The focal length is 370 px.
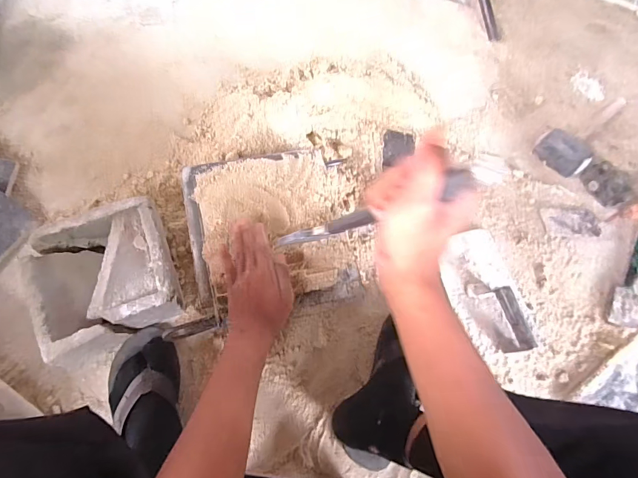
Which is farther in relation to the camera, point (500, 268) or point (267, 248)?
point (500, 268)

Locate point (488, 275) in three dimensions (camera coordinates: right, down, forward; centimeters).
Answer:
(31.3, 6.8, 73.8)

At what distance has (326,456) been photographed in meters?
0.592

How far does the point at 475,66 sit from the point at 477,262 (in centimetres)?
48.6

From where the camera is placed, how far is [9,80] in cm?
72.7

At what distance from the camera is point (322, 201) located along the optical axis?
596 mm

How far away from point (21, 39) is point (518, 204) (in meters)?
1.129

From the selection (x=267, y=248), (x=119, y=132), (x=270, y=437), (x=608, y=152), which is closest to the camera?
(x=267, y=248)

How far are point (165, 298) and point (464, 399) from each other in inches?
16.36

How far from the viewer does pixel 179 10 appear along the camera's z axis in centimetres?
85.2

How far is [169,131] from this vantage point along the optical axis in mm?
739

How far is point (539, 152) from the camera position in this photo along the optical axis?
849 millimetres

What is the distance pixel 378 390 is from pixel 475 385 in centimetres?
25.5

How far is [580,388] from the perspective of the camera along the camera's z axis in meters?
0.690

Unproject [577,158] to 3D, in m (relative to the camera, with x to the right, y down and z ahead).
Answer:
(0.513, -0.162, 0.811)

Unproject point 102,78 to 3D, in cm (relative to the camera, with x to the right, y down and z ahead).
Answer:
(-46.5, -34.4, 75.3)

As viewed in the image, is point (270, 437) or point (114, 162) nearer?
point (270, 437)

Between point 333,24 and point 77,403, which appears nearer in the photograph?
point 77,403

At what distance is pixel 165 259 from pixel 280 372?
10.46 inches

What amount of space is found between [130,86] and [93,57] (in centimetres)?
11.6

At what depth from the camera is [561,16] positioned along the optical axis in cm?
103.0

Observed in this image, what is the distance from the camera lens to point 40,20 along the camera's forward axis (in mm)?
779

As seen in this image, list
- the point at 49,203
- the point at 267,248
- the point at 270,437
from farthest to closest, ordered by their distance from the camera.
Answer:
the point at 49,203 > the point at 270,437 > the point at 267,248
